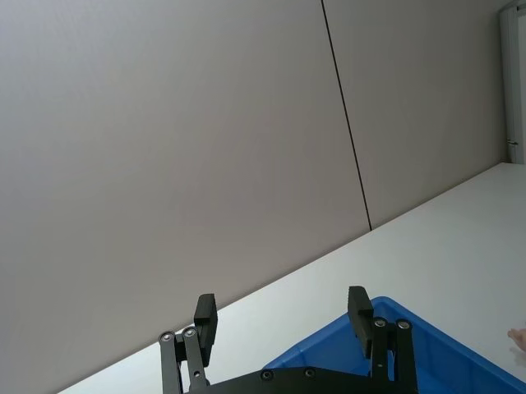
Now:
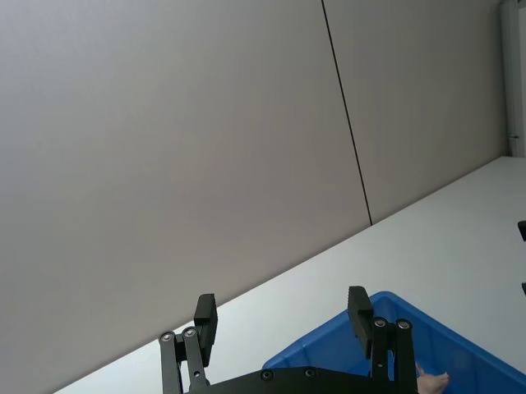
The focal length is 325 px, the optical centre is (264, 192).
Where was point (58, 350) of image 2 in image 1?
[58, 353]
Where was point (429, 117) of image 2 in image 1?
[429, 123]
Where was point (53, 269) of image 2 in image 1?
[55, 272]
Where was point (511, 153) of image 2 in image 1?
[510, 160]
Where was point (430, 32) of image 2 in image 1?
[430, 39]
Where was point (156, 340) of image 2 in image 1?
[157, 342]
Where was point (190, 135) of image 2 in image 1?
[191, 139]
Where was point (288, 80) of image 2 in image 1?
[289, 85]
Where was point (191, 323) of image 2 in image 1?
[191, 324]
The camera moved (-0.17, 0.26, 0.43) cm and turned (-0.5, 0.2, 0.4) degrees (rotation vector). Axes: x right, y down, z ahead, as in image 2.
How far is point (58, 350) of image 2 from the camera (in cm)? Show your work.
Same point in image 1: (58, 353)
Lens distortion: small
Corrected for the turn = (58, 353) rotated by (0.5, -0.2, -0.4) degrees = (58, 351)
Parallax in y = 351 − 350 = 1 px, too small to triangulate
Depth ≈ 47.5 cm
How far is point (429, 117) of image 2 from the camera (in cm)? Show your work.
Same point in image 1: (429, 123)
Lens distortion: small
Corrected for the turn = (429, 123) rotated by (0.5, -0.2, -0.4) degrees = (427, 119)
Parallax in x = 427 − 429 = -2 px, too small to triangulate
Depth ≈ 68.6 cm
